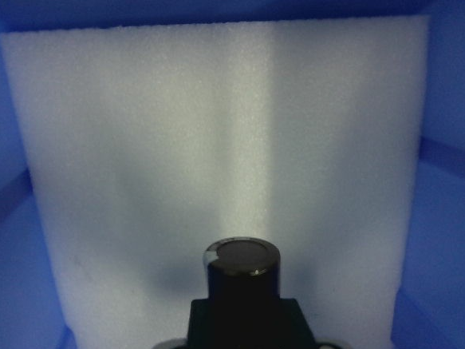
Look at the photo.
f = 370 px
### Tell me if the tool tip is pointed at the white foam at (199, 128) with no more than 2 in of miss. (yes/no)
no

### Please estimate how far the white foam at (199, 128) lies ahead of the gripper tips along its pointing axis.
2.7 cm

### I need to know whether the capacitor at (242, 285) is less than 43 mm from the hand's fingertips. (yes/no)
yes

